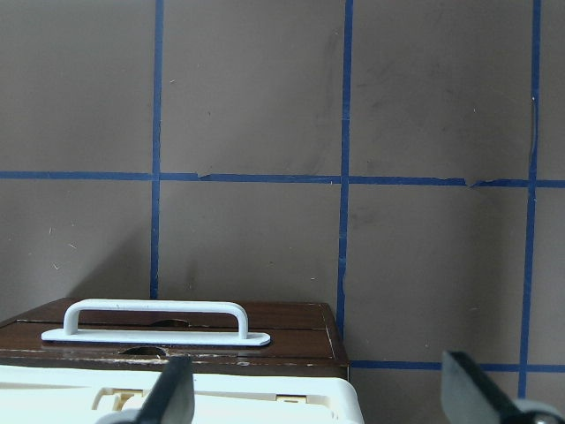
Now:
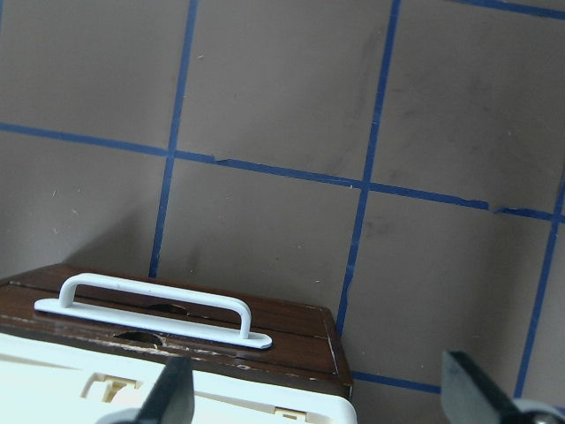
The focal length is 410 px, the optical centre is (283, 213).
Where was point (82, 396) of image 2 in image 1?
[93, 408]
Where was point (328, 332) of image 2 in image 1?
[326, 323]
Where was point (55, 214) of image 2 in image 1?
[53, 250]
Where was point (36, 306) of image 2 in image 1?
[43, 337]
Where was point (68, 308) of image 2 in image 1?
[73, 335]
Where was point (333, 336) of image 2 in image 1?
[331, 327]
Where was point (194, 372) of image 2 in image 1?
[196, 374]
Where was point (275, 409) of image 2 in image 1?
[277, 396]
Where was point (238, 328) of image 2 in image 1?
[237, 330]
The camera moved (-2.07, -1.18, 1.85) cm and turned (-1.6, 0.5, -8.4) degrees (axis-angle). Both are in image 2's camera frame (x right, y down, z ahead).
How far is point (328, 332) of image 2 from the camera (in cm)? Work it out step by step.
Match in image 1: (326, 323)
Lens distortion: small
Without the rotation = (326, 323) rotated by (1.6, -0.5, 8.4) degrees = (307, 316)
Shift in x = 307 − 328 = -21 px
Pixels from centre = 307 − 283 = 24 px
Depth = (focal length × move right − pixels from centre × move ahead) / shift = (410 × (-2.07) − 24 × 1.85) / (-21) = (-848.7 − 44.4) / (-21) = -893.1 / (-21) = 42.5 cm
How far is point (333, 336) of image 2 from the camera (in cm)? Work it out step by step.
Match in image 1: (331, 327)
Lens distortion: small
Without the rotation = (331, 327) rotated by (1.6, -0.5, 8.4) degrees = (311, 320)
Shift in x = 311 − 333 = -22 px
Pixels from centre = 311 − 283 = 28 px
Depth = (focal length × move right − pixels from centre × move ahead) / shift = (410 × (-2.07) − 28 × 1.85) / (-22) = (-848.7 − 51.8) / (-22) = -900.5 / (-22) = 40.9 cm
